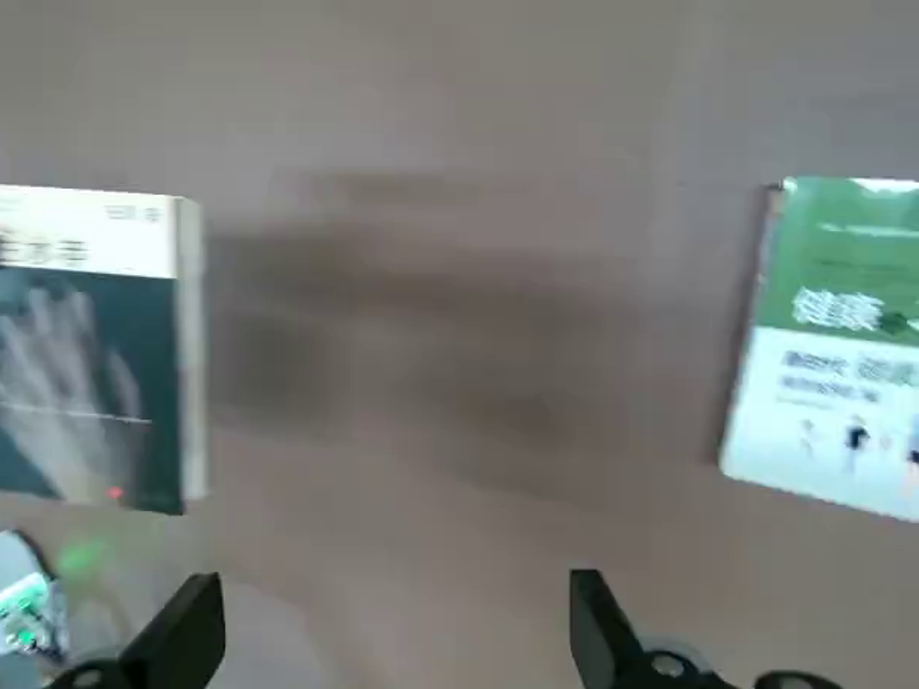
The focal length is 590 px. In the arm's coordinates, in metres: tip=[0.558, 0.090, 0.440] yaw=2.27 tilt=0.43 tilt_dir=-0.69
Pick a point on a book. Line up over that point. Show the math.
Book: pixel (822, 422)
Spot straight below the gripper: (619, 343)
Gap right in the picture ~ 0.160 m
Gap up in the picture ~ -0.048 m
Picture right, in the arm's axes = (cos(yaw), sin(yaw)) = (cos(2.27), sin(2.27)) = (-0.644, 0.765)
Picture up, in the arm's axes = (-sin(yaw), cos(yaw)) = (-0.765, -0.644)
Move = gap right * picture right + gap up * picture up = 0.160 * (-0.644, 0.765) + (-0.048) * (-0.765, -0.644) = (-0.066, 0.153) m
Goal = tip + move = (0.558, 0.090) + (-0.066, 0.153) = (0.492, 0.243) m
Distance to move = sqrt((-0.066)**2 + 0.153**2) = 0.167 m
Lined up to begin with (within 0.02 m)? 0.167 >= 0.02, so no
